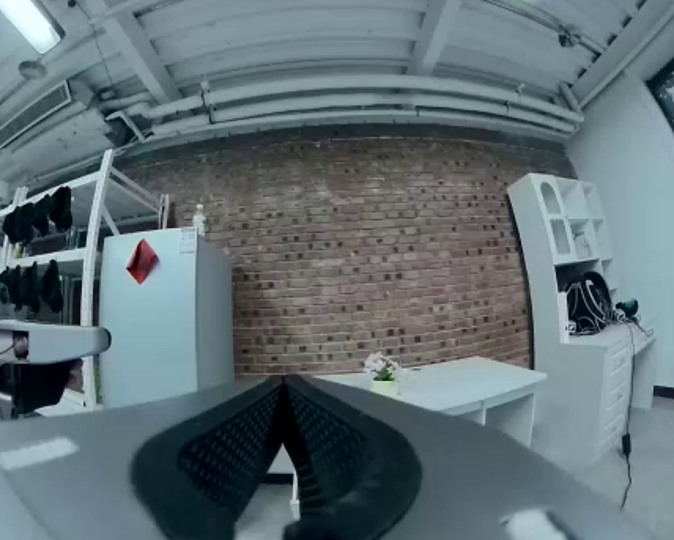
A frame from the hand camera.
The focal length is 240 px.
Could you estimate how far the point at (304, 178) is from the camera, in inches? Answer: 62.0 inches
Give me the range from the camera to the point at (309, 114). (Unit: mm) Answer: 1465 millimetres
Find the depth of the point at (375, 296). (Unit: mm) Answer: 1497 millimetres
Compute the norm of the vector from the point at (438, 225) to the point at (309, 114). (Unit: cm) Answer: 117.8 centimetres
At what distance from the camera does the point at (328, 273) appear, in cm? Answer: 148.8 centimetres
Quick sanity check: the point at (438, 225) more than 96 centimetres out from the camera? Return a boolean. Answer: true
